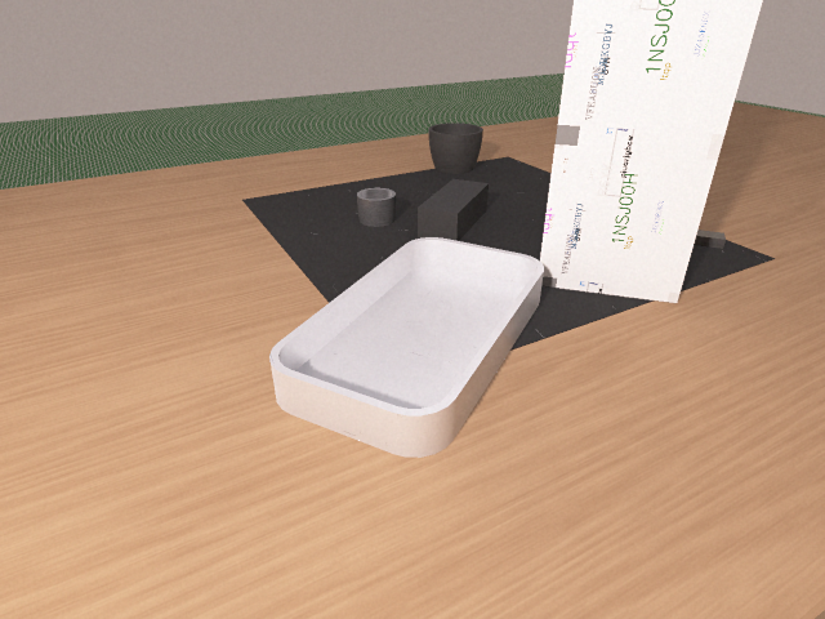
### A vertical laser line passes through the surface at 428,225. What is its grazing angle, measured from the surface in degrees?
0

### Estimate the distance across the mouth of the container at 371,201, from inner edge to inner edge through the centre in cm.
2.6

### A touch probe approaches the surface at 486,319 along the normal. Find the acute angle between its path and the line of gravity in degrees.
0

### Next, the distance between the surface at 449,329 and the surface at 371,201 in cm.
17.0

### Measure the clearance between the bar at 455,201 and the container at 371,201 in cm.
2.9

